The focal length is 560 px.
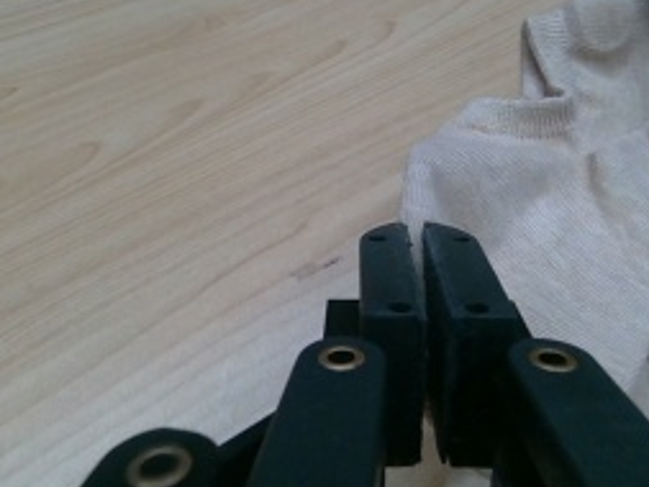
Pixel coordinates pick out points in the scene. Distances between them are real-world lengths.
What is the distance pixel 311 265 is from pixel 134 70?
15.3 cm

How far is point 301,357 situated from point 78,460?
0.13 meters

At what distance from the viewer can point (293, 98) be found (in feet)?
0.88

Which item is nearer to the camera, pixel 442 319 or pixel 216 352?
pixel 442 319

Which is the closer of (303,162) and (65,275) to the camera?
(65,275)

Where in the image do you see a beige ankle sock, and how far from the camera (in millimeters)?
(598, 188), 153 millimeters

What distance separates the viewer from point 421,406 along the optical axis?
7.9 cm

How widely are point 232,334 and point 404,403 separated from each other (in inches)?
4.71

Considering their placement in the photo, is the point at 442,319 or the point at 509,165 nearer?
the point at 442,319

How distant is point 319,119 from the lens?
25.7 cm

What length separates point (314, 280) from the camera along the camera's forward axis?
20.2 centimetres

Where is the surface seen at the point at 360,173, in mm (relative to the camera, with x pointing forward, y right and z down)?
(235, 15, -30)

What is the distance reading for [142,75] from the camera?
0.929 feet

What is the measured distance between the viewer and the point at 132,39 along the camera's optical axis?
0.994ft

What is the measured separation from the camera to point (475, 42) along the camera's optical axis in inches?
11.52

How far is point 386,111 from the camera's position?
25.9cm

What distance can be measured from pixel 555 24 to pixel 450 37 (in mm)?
126

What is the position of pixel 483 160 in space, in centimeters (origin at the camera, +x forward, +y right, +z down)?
(14.1, 4.1, -2.1)
